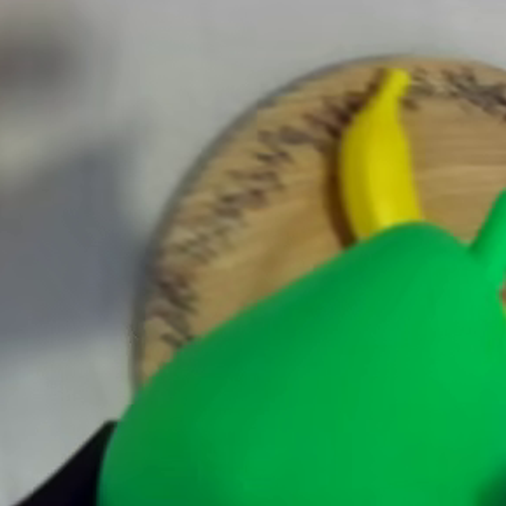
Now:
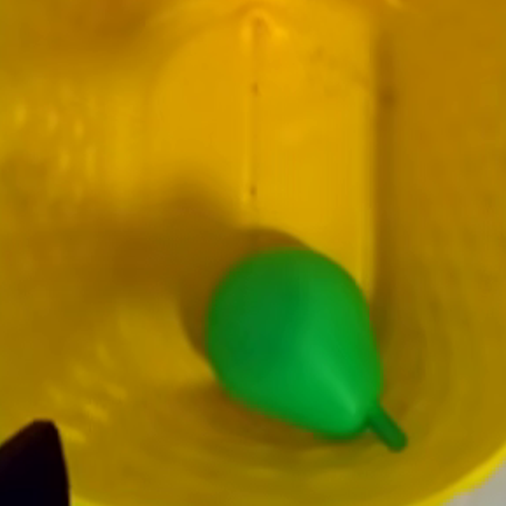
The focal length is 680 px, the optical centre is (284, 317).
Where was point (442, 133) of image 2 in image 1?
out of view
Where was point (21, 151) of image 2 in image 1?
out of view
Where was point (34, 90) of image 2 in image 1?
out of view
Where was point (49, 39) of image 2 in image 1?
out of view
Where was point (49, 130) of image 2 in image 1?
out of view
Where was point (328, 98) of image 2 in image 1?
out of view
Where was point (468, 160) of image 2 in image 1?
out of view
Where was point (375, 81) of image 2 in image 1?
out of view
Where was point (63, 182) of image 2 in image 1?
out of view
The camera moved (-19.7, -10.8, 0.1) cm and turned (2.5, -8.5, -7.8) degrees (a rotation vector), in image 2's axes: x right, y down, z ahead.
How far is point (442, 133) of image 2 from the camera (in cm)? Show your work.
Match in image 1: out of view, so can't triangulate
Estimated depth ~ 26.8 cm
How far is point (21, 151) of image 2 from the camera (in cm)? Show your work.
Match in image 1: out of view, so can't triangulate
Estimated depth ~ 21.5 cm
